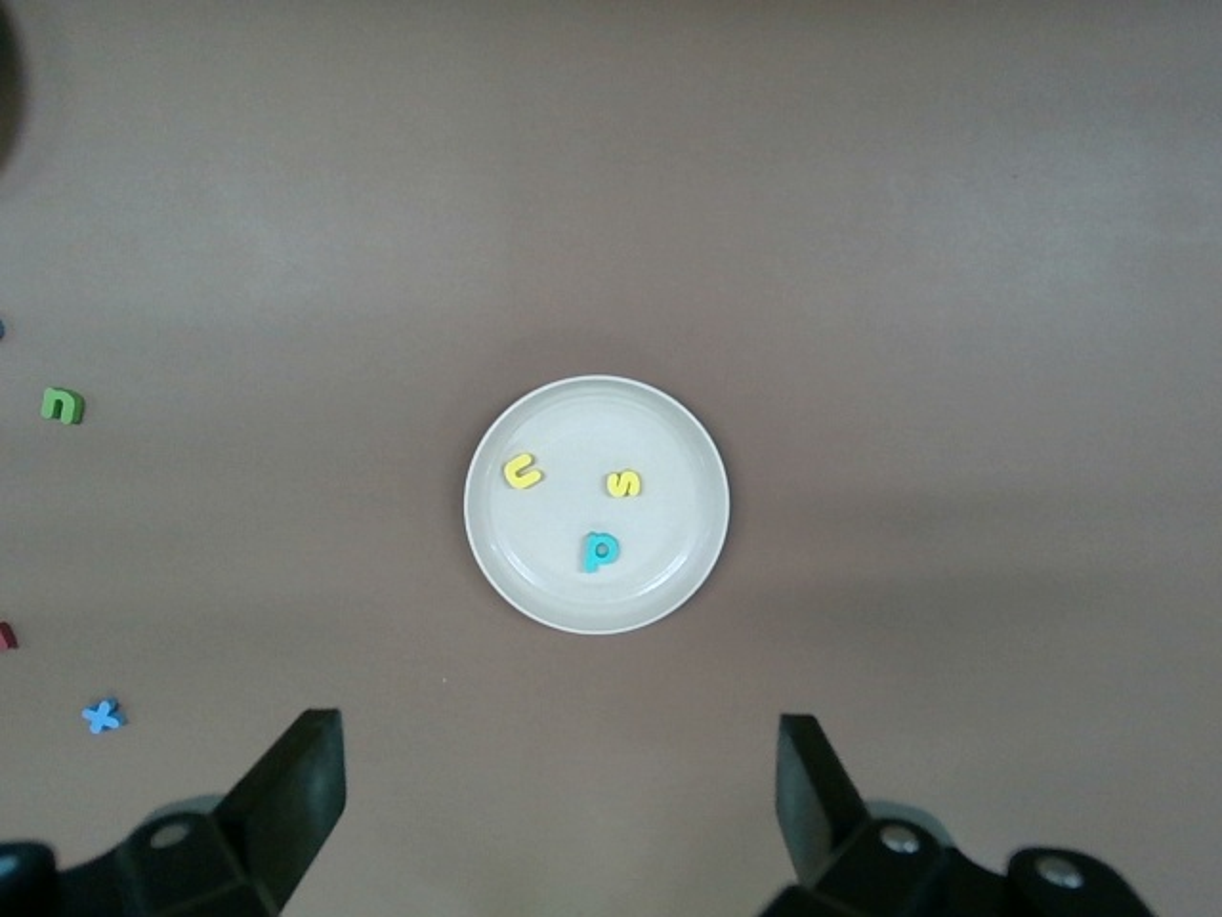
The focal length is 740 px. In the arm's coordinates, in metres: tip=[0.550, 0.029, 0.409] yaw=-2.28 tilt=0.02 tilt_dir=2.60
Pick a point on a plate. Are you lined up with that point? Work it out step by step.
Plate: pixel (596, 501)
Where the gripper would land: (594, 468)
Error right in the picture ≈ 0.001 m
Error up in the picture ≈ -0.026 m
Picture right, in the arm's axes = (cos(yaw), sin(yaw)) = (cos(-2.28), sin(-2.28)) = (-0.651, -0.759)
Picture up, in the arm's axes = (-sin(yaw), cos(yaw)) = (0.759, -0.651)
Move = error right × picture right + error up × picture up = 0.001 × (-0.651, -0.759) + (-0.026) × (0.759, -0.651) = (-0.020, 0.016) m
Goal = tip + move = (0.550, 0.029) + (-0.020, 0.016) = (0.530, 0.045) m
Distance to move = √((-0.020)² + 0.016²) = 0.026 m
Lined up (within 0.02 m)? 0.026 ≥ 0.02, so no
